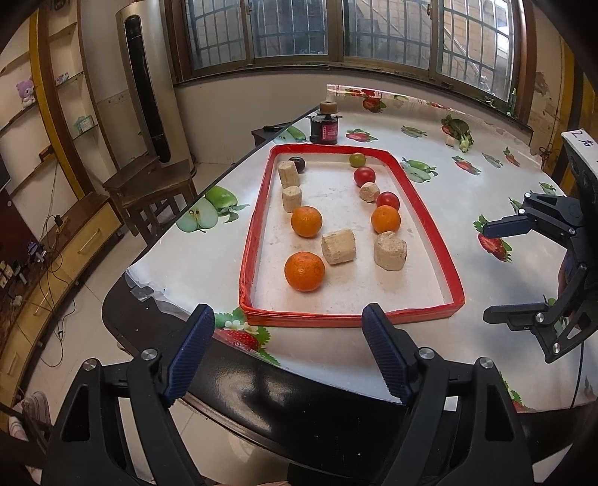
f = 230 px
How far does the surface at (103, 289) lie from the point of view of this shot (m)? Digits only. 1.098
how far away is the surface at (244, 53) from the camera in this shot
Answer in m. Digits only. 1.331
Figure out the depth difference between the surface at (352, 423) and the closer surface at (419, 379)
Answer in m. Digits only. 0.065
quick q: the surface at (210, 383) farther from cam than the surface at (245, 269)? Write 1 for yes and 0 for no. 0
